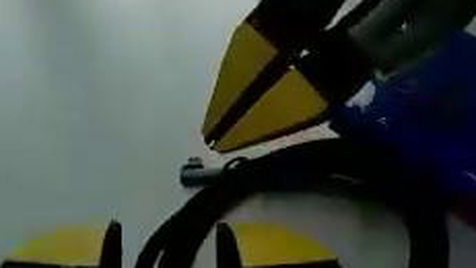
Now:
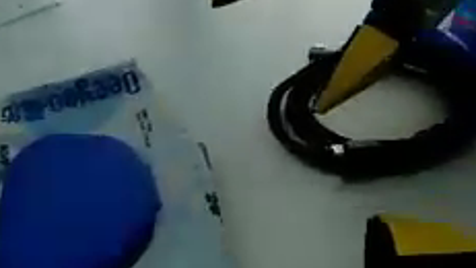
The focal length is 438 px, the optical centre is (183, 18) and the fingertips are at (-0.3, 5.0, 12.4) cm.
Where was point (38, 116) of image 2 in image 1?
out of view
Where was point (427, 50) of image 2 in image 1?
[364, 140]
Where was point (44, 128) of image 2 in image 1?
out of view
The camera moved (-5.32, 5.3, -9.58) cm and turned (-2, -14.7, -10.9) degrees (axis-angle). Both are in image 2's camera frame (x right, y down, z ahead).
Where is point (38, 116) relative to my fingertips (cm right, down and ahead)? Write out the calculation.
In image 1: out of view, so can't triangulate
Estimated depth ≈ 25.1 cm
Right of the camera ≈ -8.8 cm
Down from the camera ≈ 5.9 cm
Offset = (right, down, depth) - fingertips = (-8.8, 5.9, 25.1) - (-0.3, 5.0, 12.4) = (-8.5, 0.9, 12.7) cm
Between the fingers? no
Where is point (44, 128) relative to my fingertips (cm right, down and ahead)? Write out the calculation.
In image 1: out of view, so can't triangulate
Estimated depth ≈ 24.1 cm
Right of the camera ≈ -8.1 cm
Down from the camera ≈ 6.4 cm
Offset = (right, down, depth) - fingertips = (-8.1, 6.4, 24.1) - (-0.3, 5.0, 12.4) = (-7.8, 1.4, 11.7) cm
Between the fingers? no
